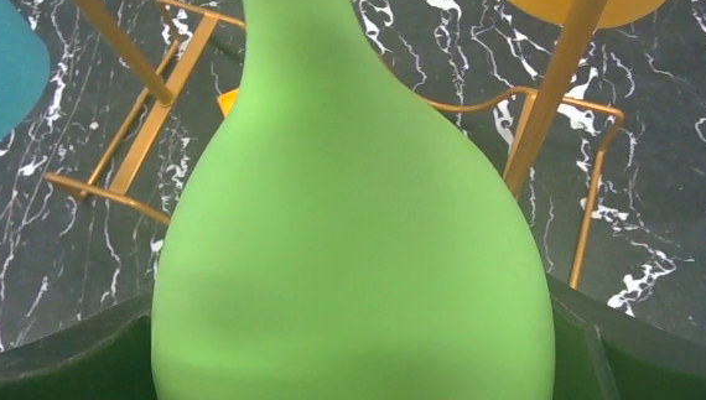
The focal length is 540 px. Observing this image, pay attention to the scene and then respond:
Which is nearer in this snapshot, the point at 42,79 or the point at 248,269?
the point at 248,269

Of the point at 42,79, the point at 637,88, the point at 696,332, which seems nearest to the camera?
the point at 42,79

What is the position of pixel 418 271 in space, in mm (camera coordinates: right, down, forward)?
(9, 10, 74)

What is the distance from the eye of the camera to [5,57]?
199 mm

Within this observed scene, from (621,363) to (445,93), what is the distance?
1.134 ft

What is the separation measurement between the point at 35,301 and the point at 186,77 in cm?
19.3

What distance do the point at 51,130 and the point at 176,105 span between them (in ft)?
0.321

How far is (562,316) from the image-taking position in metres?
0.091

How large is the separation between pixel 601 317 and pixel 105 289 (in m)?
0.347

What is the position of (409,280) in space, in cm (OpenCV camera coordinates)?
(0.8, 1.1, 7.3)

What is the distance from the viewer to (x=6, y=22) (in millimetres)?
199

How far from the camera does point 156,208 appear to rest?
1.255ft

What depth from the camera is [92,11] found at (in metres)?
0.278

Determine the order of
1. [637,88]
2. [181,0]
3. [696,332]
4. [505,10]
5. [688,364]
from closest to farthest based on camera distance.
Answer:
[688,364], [696,332], [637,88], [505,10], [181,0]

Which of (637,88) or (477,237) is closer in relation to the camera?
(477,237)

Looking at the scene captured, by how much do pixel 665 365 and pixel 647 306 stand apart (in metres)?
0.302

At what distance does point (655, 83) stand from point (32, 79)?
0.394m

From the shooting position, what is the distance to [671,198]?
0.353 m

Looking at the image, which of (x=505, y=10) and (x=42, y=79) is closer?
(x=42, y=79)

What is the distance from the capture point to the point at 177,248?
0.274 feet

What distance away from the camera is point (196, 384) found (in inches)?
2.99

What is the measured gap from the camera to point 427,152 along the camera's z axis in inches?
3.15

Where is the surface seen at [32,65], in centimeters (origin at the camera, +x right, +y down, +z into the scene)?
(-12.6, -5.3, 21.4)
